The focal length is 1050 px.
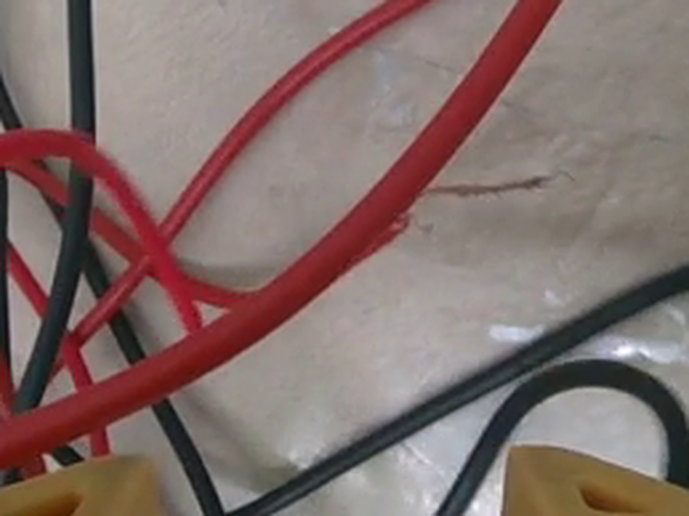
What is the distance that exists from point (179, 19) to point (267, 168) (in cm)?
2.8

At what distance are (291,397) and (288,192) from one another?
0.104ft

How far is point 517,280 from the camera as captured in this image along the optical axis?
0.469ft

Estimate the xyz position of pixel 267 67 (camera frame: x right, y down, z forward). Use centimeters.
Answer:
(-1.2, -2.9, 15.6)

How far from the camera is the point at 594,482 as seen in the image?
0.087m

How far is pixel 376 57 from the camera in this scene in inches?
5.77

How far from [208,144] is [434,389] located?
5.1cm

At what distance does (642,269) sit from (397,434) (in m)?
0.043

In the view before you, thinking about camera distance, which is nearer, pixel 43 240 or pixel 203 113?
pixel 203 113

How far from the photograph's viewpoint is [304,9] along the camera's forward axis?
151 millimetres

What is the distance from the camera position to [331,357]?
0.159 metres

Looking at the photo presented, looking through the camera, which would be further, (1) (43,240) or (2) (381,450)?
(1) (43,240)

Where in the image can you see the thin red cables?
[357, 192]

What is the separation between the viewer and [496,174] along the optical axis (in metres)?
0.142

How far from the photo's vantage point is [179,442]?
17.1 cm

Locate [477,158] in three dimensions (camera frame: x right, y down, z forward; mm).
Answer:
(18, -14, 142)

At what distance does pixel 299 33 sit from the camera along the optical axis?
0.498ft
